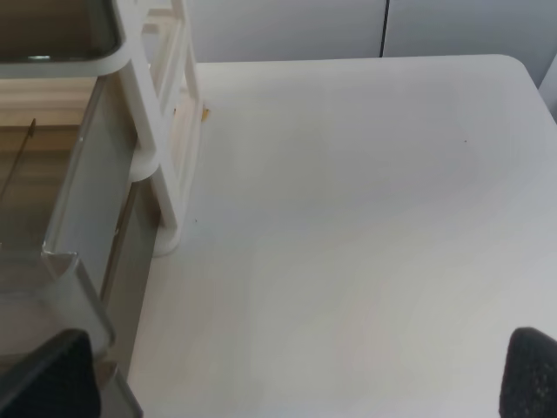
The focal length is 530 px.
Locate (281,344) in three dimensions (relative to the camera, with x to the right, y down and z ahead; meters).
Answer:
(0.001, 0.101, 0.400)

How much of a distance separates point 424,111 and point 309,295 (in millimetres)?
261

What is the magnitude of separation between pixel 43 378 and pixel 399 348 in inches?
13.21

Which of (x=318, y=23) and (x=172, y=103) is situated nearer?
(x=172, y=103)

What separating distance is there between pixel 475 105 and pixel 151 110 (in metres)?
0.37

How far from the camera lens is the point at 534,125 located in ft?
1.83

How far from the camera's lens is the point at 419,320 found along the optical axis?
41.4 cm

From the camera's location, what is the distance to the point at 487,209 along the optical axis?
486 millimetres

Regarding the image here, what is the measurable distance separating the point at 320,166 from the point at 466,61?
0.812ft

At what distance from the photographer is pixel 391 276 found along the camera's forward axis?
0.44 m

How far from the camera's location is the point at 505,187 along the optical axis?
0.50m

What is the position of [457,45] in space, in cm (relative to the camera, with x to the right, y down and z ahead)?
(24.1, -22.3, 72.8)

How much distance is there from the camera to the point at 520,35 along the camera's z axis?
717 mm

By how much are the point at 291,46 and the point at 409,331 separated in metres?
0.45

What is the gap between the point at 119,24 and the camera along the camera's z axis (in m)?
0.31

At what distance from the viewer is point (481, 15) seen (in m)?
0.70

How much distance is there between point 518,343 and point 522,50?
723 millimetres

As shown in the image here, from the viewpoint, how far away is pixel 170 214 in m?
0.44

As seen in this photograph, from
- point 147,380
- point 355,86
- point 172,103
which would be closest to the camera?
point 147,380

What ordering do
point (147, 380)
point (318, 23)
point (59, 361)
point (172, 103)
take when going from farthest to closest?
point (318, 23) → point (172, 103) → point (147, 380) → point (59, 361)

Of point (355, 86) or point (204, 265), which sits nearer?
point (204, 265)

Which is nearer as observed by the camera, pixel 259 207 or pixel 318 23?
pixel 259 207

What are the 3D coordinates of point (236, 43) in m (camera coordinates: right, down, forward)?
(-0.059, -0.225, 0.717)
